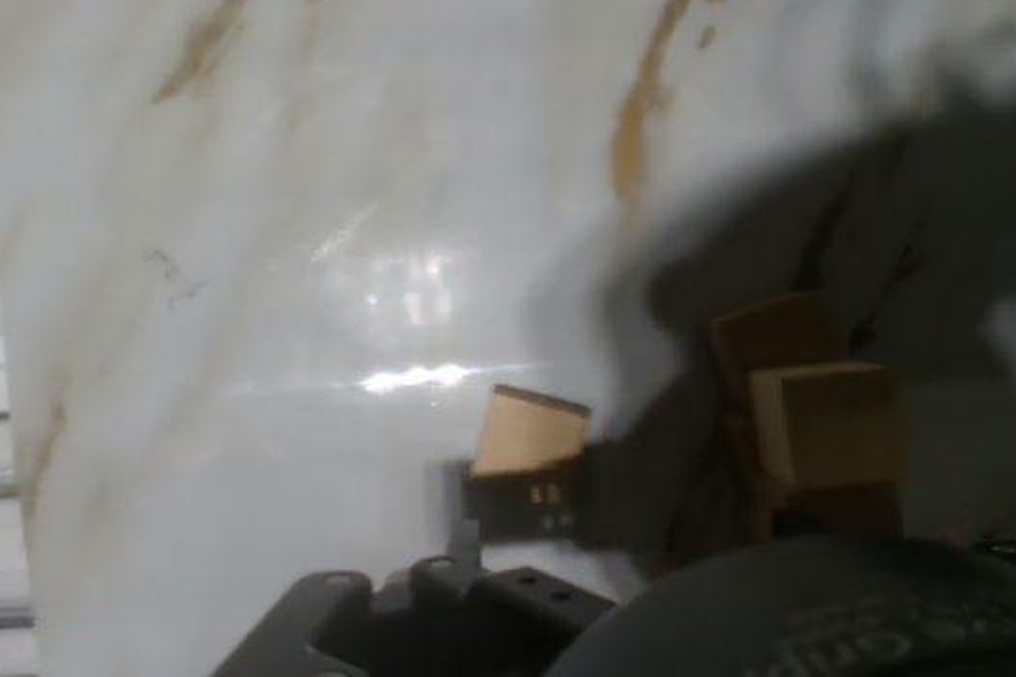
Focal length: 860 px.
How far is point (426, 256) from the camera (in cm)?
29.1
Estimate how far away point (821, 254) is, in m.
0.285
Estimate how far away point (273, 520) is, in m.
0.294
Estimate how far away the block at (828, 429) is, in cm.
22.4
